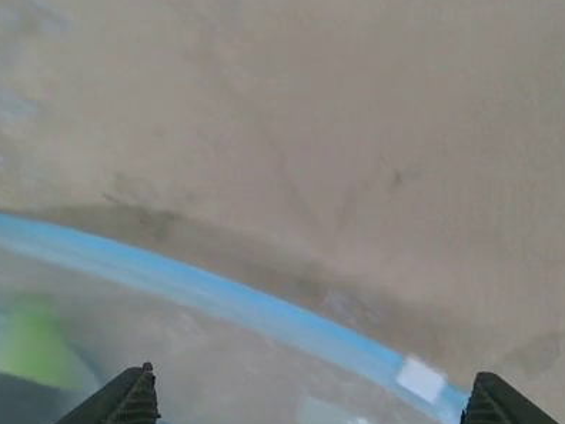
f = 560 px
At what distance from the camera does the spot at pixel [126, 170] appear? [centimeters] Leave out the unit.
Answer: 21.9
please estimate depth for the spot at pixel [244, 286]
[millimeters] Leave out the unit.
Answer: 213
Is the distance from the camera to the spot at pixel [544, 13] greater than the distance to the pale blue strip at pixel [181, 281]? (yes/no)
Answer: yes
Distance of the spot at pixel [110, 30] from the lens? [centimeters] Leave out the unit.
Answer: 23.1
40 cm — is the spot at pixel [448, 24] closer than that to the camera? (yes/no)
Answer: yes
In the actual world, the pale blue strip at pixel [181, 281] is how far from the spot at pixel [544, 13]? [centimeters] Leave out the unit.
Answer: 19.7
